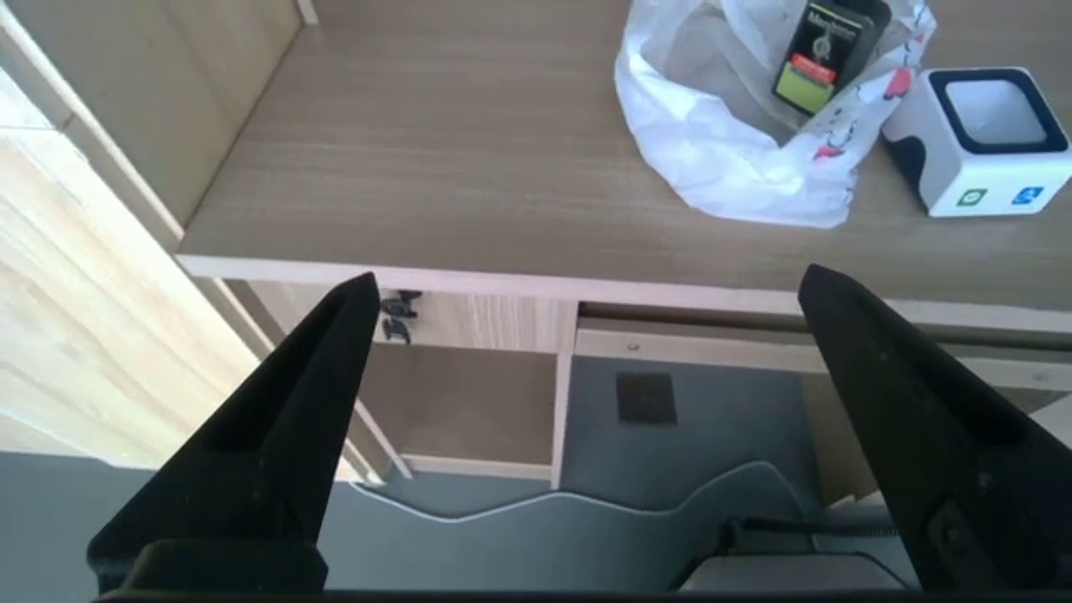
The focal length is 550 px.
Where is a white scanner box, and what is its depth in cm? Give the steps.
Position in the image: (989, 116)
Opposite edges: (974, 69), (979, 215)
Size in the image = √((979 − 974)² + (215 − 69)²) = 146 px
Actual size ≈ 11.9 cm
Depth = focal length × actual size / size in the image = 550 × 11.9 / 146 = 44.8 cm
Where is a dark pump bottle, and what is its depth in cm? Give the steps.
Position in the image: (824, 49)
Opposite edges: (796, 30), (864, 67)
Size in the image = √((864 − 796)² + (67 − 30)²) = 77 px
Actual size ≈ 6.4 cm
Depth = focal length × actual size / size in the image = 550 × 6.4 / 77 = 45.7 cm
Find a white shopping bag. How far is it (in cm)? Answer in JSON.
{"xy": [736, 136], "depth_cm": 39.0}
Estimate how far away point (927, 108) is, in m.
0.44
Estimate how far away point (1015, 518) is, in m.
0.07
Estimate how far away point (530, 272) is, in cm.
40.8
